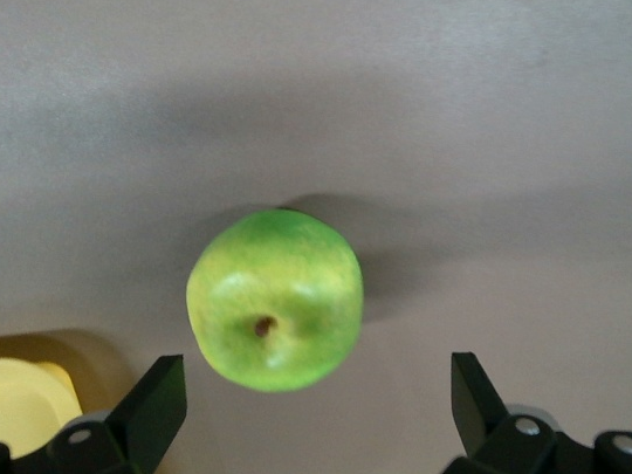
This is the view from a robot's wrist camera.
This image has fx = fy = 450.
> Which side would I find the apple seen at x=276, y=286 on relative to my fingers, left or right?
left
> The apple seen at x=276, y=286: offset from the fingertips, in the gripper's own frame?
left 0.018 m, up 0.021 m, forward 0.025 m
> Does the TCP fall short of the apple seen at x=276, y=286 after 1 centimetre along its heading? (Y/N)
Y
